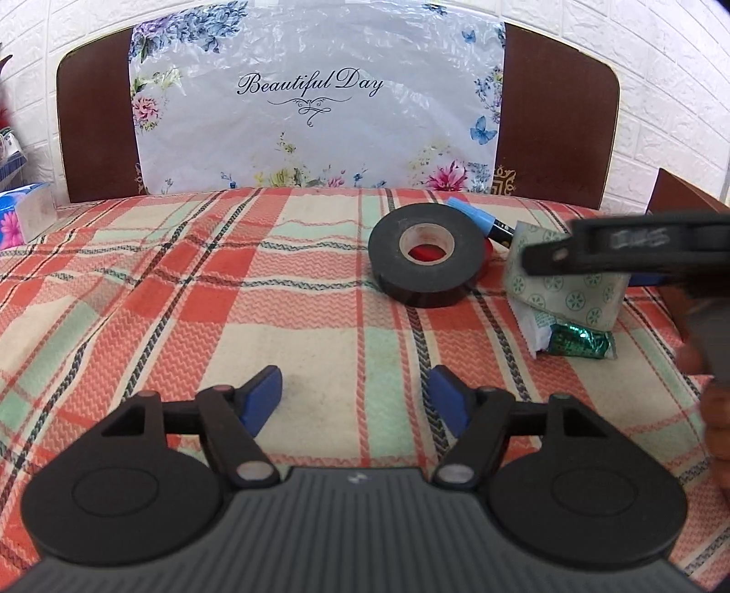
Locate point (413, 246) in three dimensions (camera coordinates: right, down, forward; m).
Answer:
(0.039, -0.032, 0.227)

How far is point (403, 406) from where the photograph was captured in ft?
0.47

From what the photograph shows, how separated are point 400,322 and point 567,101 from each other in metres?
0.41

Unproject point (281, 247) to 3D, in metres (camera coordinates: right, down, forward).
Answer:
(-0.057, -0.036, 0.256)

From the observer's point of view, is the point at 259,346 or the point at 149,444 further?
the point at 259,346

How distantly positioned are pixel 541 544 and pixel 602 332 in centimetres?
17.3

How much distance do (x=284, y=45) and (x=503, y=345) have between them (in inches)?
14.75

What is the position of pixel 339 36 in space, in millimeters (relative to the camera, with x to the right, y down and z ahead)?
(-17, -291, 304)

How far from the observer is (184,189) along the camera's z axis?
0.40 m

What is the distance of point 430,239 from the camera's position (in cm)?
22.5

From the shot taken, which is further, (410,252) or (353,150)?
(353,150)

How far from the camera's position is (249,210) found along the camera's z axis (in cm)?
30.8

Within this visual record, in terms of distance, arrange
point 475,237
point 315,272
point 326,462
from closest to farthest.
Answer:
point 326,462 < point 475,237 < point 315,272

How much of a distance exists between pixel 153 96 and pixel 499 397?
0.47 meters

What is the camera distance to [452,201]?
9.80 inches

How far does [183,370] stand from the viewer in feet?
0.50

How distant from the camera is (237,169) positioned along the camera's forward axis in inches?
15.38

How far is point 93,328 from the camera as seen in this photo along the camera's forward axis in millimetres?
168

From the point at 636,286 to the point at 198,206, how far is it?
1.481 ft

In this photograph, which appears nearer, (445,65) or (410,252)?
(410,252)

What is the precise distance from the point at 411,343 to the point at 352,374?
0.04m

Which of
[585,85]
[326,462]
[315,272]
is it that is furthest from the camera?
[585,85]

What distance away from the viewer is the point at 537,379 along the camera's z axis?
0.16m
